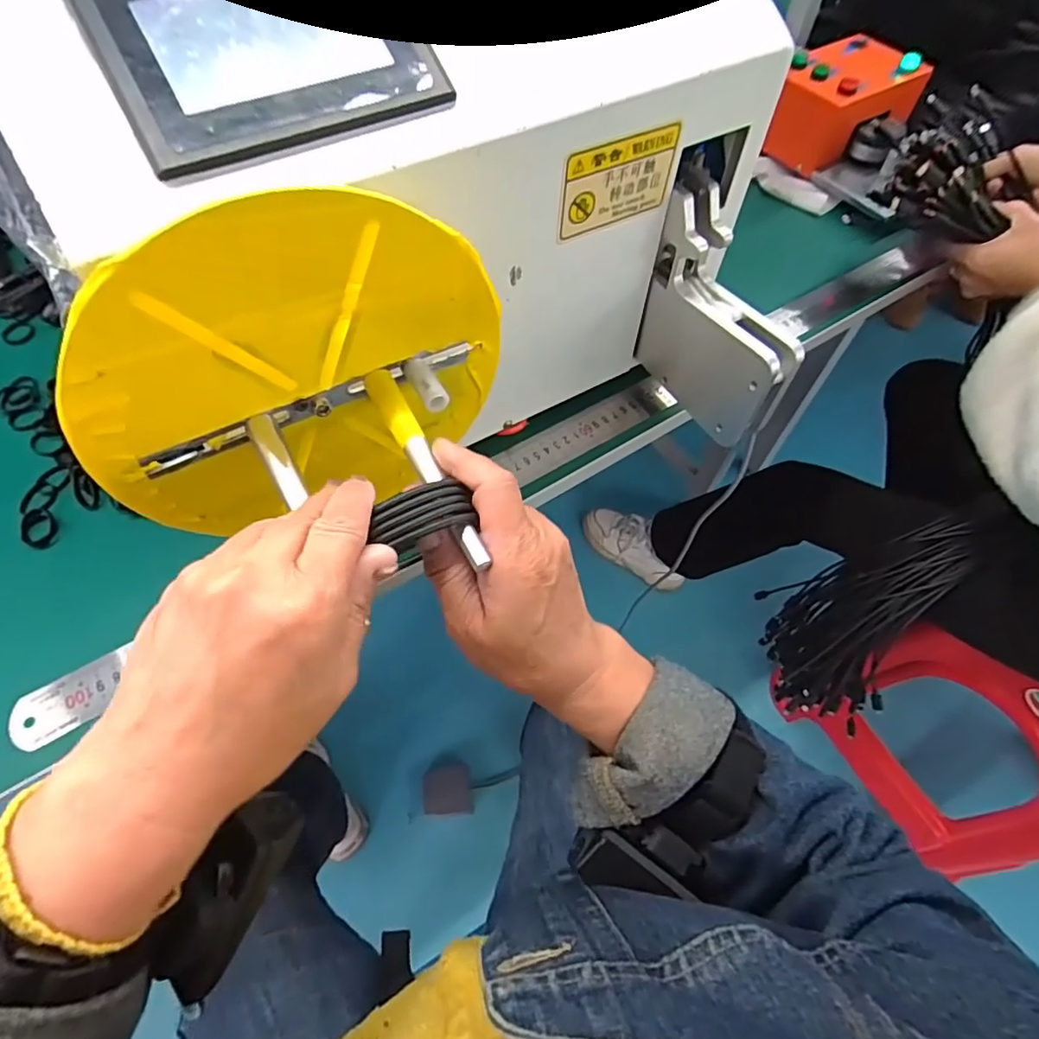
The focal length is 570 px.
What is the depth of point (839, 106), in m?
0.618
